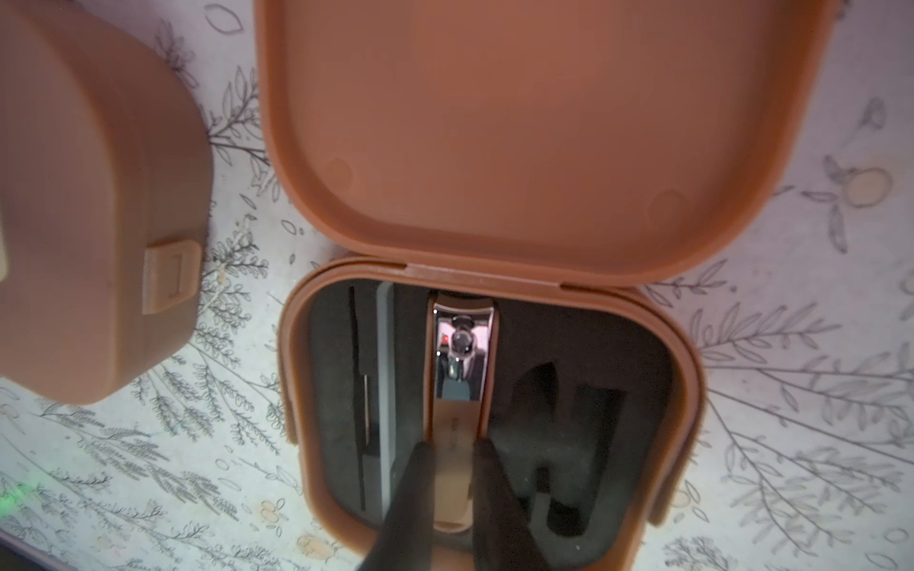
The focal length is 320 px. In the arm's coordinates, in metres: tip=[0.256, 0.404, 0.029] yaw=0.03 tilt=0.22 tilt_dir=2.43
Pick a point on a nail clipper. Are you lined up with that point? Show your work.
Nail clipper: pixel (460, 376)
Spot straight below the gripper: (454, 459)
Error right in the picture: about 0.001 m
Error up in the picture: about 0.028 m
Picture right, in the arm's axes = (cos(yaw), sin(yaw)) = (cos(0.03), sin(0.03)) = (1.000, 0.030)
Picture up, in the arm's axes = (-sin(yaw), cos(yaw)) = (-0.030, 1.000)
Move = error right * picture right + error up * picture up = 0.001 * (1.000, 0.030) + 0.028 * (-0.030, 1.000) = (0.000, 0.028) m
Goal = tip + move = (0.256, 0.404) + (0.000, 0.028) = (0.256, 0.432) m
Distance to move = sqrt(0.000^2 + 0.028^2) = 0.028 m
Lined up (within 0.02 m)? 0.028 >= 0.02, so no
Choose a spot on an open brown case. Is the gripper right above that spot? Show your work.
Open brown case: pixel (687, 376)
Spot straight below the gripper: (454, 459)
Error right in the picture: about 0.053 m
Error up in the picture: about 0.037 m
Picture right, in the arm's axes = (cos(yaw), sin(yaw)) = (cos(0.03), sin(0.03)) = (1.000, 0.030)
Picture up, in the arm's axes = (-sin(yaw), cos(yaw)) = (-0.030, 1.000)
Move = error right * picture right + error up * picture up = 0.053 * (1.000, 0.030) + 0.037 * (-0.030, 1.000) = (0.052, 0.039) m
Goal = tip + move = (0.256, 0.404) + (0.052, 0.039) = (0.308, 0.443) m
Distance to move = sqrt(0.052^2 + 0.039^2) = 0.065 m
Lined up (within 0.02 m)? 0.065 >= 0.02, so no
